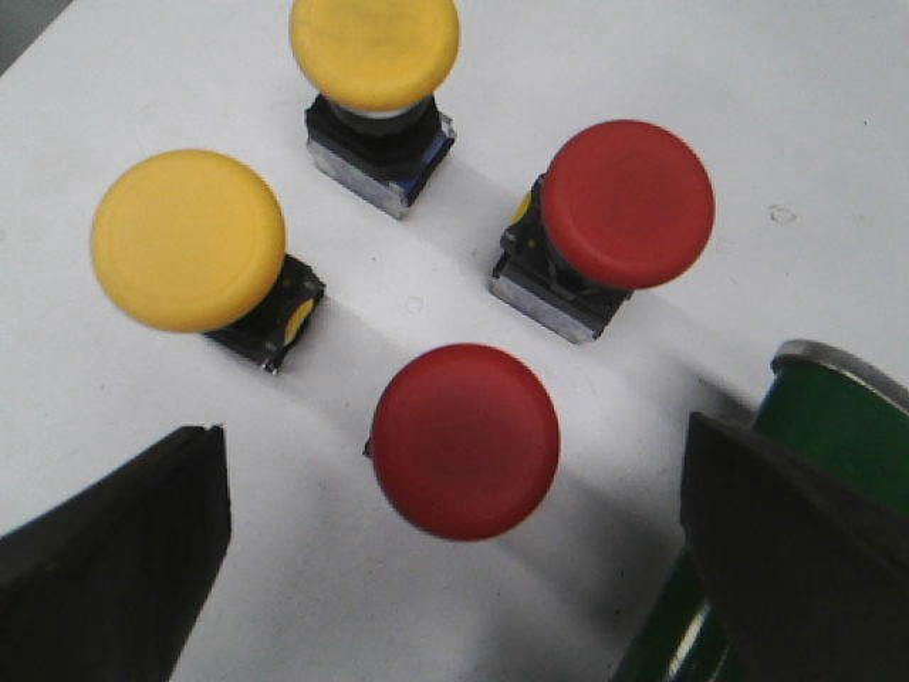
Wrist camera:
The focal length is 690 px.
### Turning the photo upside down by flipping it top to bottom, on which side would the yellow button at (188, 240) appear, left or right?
left

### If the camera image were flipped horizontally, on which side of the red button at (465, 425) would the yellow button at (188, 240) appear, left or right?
right

